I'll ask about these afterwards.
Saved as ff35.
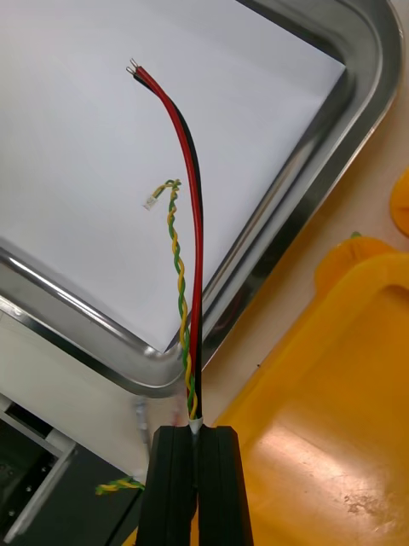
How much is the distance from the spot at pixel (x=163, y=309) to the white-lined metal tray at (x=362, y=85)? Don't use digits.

Eighteen centimetres.

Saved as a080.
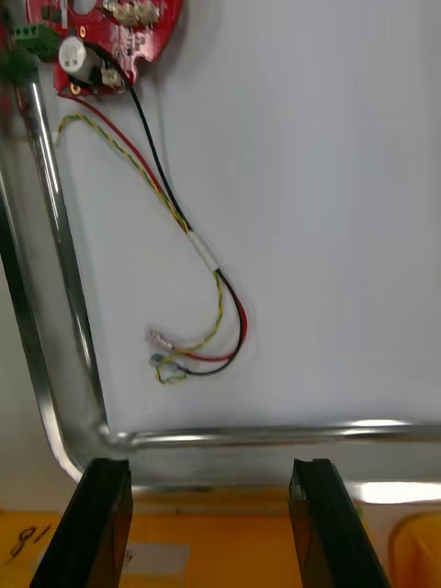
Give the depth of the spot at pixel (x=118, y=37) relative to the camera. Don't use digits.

Seventeen centimetres.

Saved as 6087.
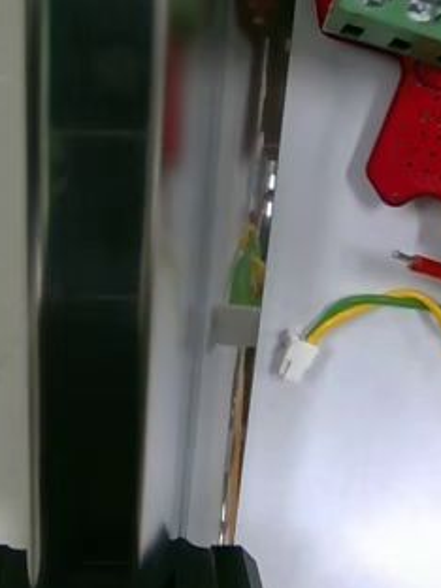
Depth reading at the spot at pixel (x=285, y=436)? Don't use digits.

Eleven centimetres.

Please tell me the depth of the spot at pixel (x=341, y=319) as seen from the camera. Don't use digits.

Ten centimetres.

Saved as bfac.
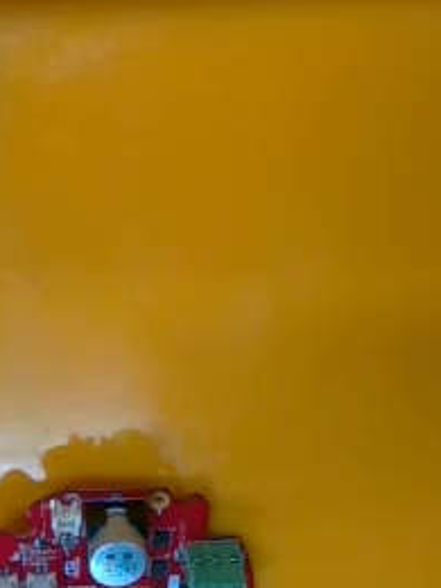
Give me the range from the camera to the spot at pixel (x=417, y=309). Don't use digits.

Twenty-four centimetres.

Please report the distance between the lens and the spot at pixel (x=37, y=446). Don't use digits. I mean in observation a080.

Twenty-five centimetres.

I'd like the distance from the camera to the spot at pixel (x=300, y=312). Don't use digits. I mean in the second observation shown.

Nineteen centimetres.

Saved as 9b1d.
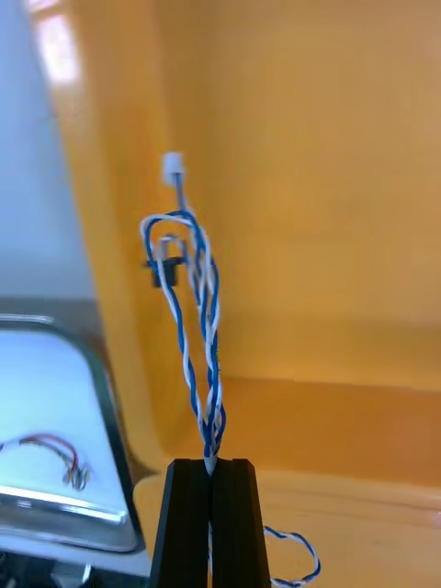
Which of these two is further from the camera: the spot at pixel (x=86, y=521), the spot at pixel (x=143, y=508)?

The spot at pixel (x=86, y=521).

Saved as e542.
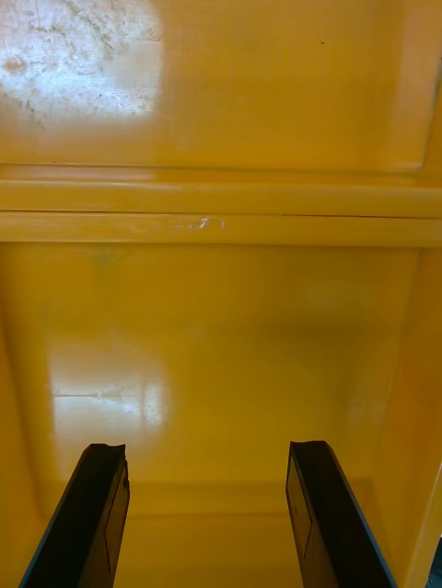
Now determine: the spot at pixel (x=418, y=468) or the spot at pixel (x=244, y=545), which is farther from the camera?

The spot at pixel (x=244, y=545).

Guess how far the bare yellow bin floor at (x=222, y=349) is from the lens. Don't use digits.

Twenty-seven centimetres.

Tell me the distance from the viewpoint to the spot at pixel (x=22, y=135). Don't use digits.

Twenty-two centimetres.

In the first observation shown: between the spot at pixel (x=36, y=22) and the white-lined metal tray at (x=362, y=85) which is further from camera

The spot at pixel (x=36, y=22).

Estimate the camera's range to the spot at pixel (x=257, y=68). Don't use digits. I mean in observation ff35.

Eighteen centimetres.

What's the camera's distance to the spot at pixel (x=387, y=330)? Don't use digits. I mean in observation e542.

Twenty-seven centimetres.

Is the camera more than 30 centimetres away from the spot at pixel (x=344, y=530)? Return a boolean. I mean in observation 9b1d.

False

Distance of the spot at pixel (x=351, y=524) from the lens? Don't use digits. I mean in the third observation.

Twelve centimetres.

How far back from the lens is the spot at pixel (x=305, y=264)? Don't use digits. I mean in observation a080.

Nineteen centimetres.

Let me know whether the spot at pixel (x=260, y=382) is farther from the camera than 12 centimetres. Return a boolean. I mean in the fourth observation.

True

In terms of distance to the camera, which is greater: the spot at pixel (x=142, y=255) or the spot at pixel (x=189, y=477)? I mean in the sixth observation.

The spot at pixel (x=189, y=477).

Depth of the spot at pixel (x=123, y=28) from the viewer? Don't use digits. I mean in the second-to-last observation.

Fourteen centimetres.

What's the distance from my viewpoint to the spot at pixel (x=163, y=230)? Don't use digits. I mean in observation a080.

Twenty centimetres.

